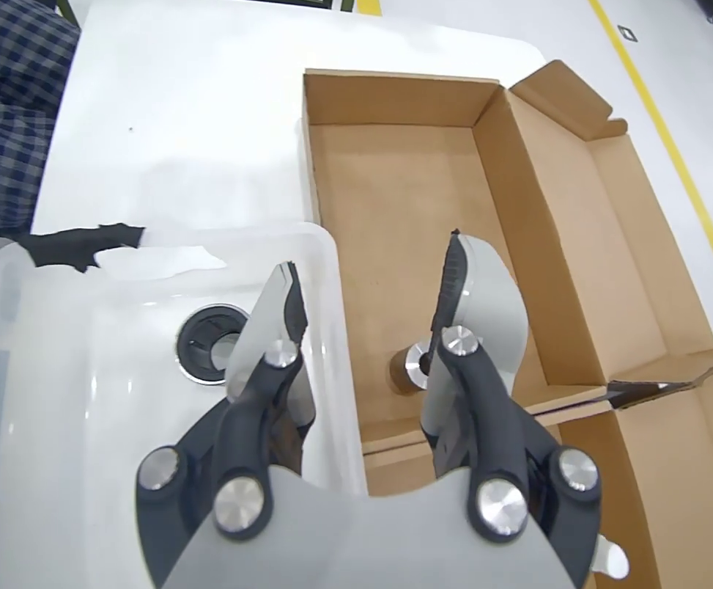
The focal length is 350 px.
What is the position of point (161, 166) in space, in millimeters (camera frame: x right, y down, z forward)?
(-183, -119, 331)

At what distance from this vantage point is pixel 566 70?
324mm

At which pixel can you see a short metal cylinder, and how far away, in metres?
[409, 367], 0.263 metres

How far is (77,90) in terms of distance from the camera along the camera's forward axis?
33.8 cm

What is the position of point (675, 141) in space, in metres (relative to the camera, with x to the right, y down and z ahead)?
(1.463, -0.692, 1.353)

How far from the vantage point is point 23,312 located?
270 mm

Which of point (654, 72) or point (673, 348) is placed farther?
point (654, 72)

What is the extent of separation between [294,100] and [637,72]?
6.626 ft

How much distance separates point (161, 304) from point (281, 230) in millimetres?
140

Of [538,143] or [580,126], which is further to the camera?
[580,126]

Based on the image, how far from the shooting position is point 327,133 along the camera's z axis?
36.1 cm

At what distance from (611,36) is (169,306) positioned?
90.86 inches

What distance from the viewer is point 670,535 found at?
25.2cm

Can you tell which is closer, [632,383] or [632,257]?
[632,383]

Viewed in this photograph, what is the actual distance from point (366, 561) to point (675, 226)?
172.7 centimetres

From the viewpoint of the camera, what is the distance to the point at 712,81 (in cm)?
158.0

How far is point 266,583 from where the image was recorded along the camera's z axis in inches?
2.09

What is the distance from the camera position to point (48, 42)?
1.361 ft
